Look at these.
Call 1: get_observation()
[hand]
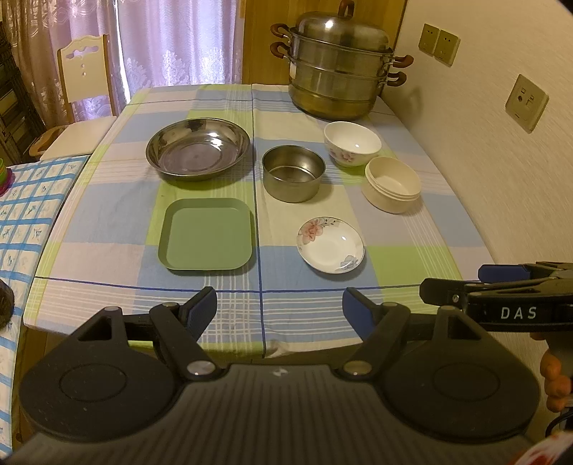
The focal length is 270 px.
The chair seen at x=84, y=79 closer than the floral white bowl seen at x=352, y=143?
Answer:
no
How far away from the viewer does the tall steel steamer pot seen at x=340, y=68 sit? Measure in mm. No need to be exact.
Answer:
552
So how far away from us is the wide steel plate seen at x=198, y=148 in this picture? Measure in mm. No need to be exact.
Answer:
543
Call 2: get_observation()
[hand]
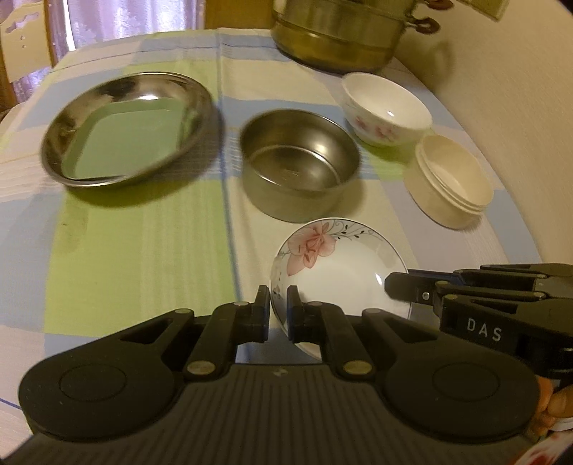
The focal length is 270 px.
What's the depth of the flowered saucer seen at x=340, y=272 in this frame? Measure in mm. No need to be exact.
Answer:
191
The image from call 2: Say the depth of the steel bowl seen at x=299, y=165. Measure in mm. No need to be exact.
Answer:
281
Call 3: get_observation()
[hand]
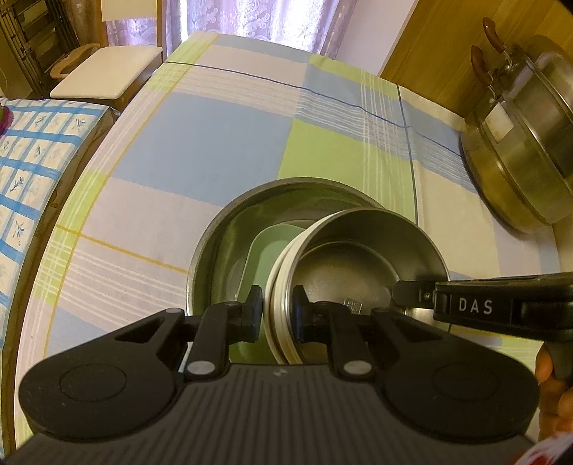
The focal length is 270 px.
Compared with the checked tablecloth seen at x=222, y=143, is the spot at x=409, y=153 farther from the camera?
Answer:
yes
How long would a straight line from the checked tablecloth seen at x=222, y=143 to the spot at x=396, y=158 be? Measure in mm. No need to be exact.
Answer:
231
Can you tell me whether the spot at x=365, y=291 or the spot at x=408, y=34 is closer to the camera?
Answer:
spot at x=365, y=291
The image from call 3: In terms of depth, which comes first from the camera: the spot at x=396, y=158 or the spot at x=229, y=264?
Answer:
spot at x=229, y=264
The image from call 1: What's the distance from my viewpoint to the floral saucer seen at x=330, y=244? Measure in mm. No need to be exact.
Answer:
415
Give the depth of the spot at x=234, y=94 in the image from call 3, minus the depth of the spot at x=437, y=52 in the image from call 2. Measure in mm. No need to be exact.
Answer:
-119
